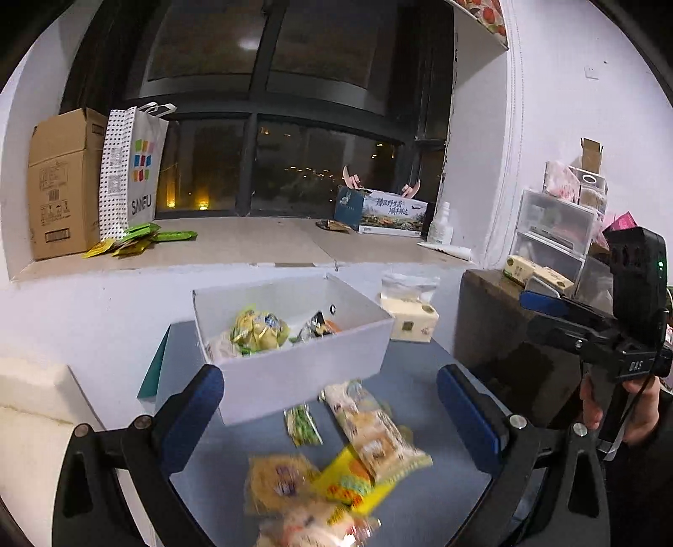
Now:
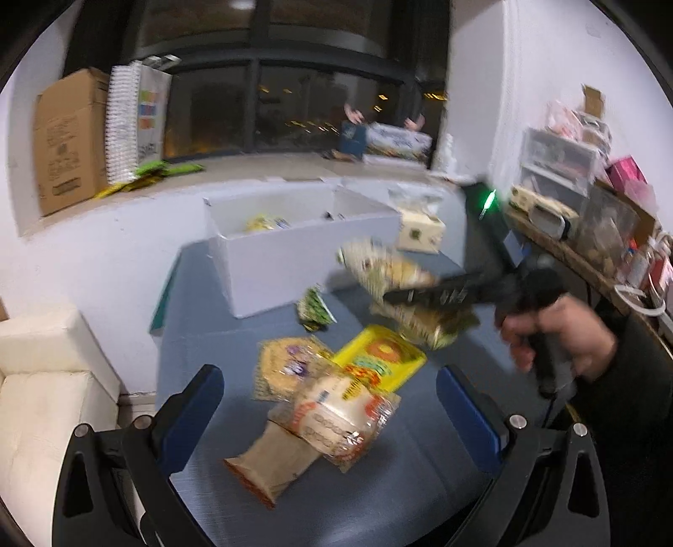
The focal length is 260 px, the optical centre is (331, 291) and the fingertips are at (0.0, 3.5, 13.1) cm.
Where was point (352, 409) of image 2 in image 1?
[336, 531]
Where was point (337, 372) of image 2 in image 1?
[322, 499]
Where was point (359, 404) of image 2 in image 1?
[342, 527]
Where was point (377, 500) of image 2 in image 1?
out of view
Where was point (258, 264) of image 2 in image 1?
[247, 386]
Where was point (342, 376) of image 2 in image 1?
[327, 503]
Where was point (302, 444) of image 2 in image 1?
out of view
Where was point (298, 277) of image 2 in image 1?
[286, 392]
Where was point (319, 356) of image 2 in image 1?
[305, 480]
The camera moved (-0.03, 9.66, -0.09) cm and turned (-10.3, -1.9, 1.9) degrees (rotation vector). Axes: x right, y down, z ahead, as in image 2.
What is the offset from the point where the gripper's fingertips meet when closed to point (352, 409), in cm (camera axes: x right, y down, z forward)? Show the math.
Match in image 1: (336, 531)
Lens distortion: too large to triangulate
Depth: about 20.8 cm
Right of the camera: about 1.8 cm
Down from the camera: about 10.2 cm
Offset = (right, down, depth) - fingertips = (1.8, 10.2, 20.8) - (0.0, 3.5, 13.1) = (1.8, 6.7, 7.7) cm
Would the fingertips close on that exact spot? no
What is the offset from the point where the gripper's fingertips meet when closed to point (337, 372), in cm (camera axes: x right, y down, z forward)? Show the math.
Match in image 1: (322, 499)
Lens distortion: too large to triangulate
Depth: about 23.9 cm
Right of the camera: about 0.5 cm
Down from the camera: about 7.7 cm
Offset = (right, down, depth) - fingertips = (0.5, 7.7, 23.9) - (0.0, 3.5, 13.1) = (0.5, 4.2, 10.8) cm
Would the fingertips close on that exact spot? no
